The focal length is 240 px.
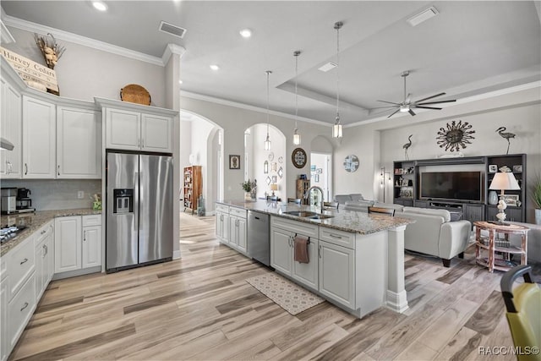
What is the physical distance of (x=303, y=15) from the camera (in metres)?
3.10

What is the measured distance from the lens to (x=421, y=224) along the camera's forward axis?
3.90 meters

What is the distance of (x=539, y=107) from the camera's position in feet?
17.6

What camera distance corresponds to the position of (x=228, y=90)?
5809 millimetres

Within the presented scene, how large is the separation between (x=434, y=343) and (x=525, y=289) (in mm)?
1473

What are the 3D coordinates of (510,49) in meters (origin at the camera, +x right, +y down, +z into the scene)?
(3.94, -2.16, 4.01)

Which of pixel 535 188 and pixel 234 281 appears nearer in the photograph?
pixel 234 281

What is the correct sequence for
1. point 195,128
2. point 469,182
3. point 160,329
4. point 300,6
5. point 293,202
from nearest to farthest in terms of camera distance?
point 160,329 < point 300,6 < point 293,202 < point 469,182 < point 195,128

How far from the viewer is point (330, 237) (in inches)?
99.5

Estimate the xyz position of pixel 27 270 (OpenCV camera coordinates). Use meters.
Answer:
(-2.09, 0.78, 2.10)

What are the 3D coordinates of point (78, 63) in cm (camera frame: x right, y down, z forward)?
(-291, -177, 369)

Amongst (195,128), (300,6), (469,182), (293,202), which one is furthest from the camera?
(195,128)

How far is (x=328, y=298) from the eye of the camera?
2611 mm

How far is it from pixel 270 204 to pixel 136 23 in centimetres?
333

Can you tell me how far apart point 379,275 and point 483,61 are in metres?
4.59

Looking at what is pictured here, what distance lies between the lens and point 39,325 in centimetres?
222

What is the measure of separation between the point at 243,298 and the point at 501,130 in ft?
23.2

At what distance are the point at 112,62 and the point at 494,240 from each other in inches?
255

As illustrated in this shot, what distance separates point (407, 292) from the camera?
2.91 meters

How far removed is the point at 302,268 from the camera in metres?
2.90

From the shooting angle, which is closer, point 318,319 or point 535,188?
point 318,319

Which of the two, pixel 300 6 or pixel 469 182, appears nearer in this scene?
pixel 300 6

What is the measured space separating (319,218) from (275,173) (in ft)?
19.6
